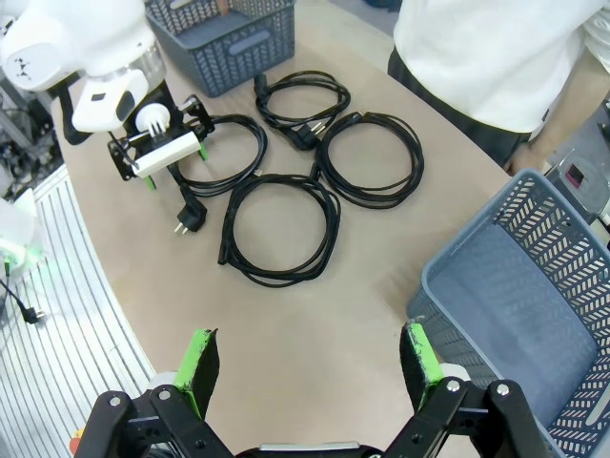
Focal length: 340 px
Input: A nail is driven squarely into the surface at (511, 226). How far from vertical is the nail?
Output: about 87 deg
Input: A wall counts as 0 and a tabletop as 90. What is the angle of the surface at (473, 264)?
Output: about 90 deg
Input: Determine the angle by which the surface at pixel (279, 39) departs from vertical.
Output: about 3 deg
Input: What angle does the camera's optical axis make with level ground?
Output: about 65 deg
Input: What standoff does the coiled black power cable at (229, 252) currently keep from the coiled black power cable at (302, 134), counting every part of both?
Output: about 4.4 centimeters
